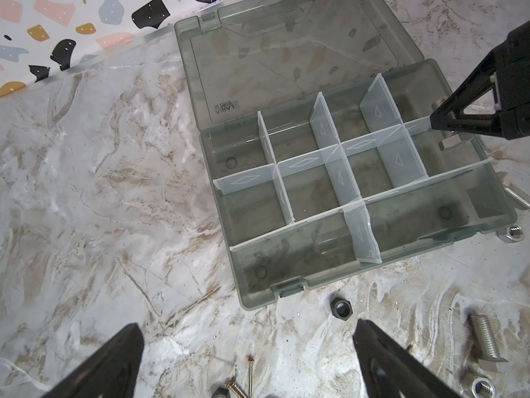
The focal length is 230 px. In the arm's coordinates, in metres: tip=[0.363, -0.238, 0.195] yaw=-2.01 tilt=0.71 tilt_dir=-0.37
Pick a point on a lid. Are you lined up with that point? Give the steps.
Lid: at (265, 53)
Going straight down, the gripper lands at: (256, 293)
Offset right in the image ≈ 0.017 m
Offset up in the image ≈ 0.324 m
Image right, in the arm's axes = (cos(yaw), sin(yaw)) = (cos(-2.01), sin(-2.01)) = (-0.425, -0.905)
Image up, in the arm's axes = (-sin(yaw), cos(yaw)) = (0.905, -0.425)
Move = offset right × image right + offset up × image up = 0.017 × (-0.425, -0.905) + 0.324 × (0.905, -0.425) = (0.286, -0.153) m
New position = tip + move = (0.363, -0.238) + (0.286, -0.153) = (0.649, -0.391) m
Distance to move = √(0.286² + (-0.153)²) = 0.324 m
Lined up (within 0.02 m)? 0.324 ≥ 0.02, so no
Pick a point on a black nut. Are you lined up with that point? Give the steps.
Black nut: at (341, 305)
Going straight down, the gripper lands at: (256, 293)
Offset right in the image ≈ 0.099 m
Offset up in the image ≈ -0.013 m
Image right, in the arm's axes = (cos(yaw), sin(yaw)) = (cos(-2.01), sin(-2.01)) = (-0.425, -0.905)
Image up, in the arm's axes = (-sin(yaw), cos(yaw)) = (0.905, -0.425)
Move = offset right × image right + offset up × image up = 0.099 × (-0.425, -0.905) + (-0.013) × (0.905, -0.425) = (-0.054, -0.084) m
New position = tip + move = (0.363, -0.238) + (-0.054, -0.084) = (0.309, -0.322) m
Distance to move = √((-0.054)² + (-0.084)²) = 0.100 m
Lined up (within 0.02 m)? 0.100 ≥ 0.02, so no
